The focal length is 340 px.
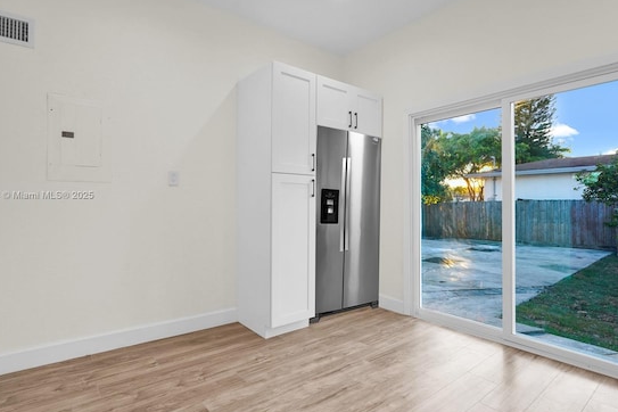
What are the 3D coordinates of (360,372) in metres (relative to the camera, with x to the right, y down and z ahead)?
(0.33, 1.08, 2.22)

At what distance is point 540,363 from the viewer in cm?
235

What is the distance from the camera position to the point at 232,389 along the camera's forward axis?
2030 millimetres

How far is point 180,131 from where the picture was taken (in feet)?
9.46

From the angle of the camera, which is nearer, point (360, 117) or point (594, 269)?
point (594, 269)

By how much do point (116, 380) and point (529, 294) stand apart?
9.76ft

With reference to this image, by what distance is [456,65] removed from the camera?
9.73 ft

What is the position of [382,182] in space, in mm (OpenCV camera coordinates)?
(798, -255, 3620)

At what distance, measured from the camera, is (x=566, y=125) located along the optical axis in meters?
2.43

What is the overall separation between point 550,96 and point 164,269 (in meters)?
3.31

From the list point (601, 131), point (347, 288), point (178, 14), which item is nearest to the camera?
point (601, 131)

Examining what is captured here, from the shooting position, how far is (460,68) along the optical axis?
2.94 m

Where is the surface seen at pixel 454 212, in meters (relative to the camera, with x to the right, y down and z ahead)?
(1.37, 0.06, 3.17)

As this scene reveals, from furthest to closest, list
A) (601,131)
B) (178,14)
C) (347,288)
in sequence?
(347,288) > (178,14) > (601,131)

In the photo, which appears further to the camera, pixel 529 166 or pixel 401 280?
pixel 401 280

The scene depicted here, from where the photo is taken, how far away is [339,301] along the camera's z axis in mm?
3351

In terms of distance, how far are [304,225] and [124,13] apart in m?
2.23

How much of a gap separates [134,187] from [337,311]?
7.08ft

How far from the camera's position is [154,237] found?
276 cm

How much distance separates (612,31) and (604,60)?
18cm

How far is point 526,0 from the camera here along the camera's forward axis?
2.50 m

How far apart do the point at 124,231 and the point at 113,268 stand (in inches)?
11.1
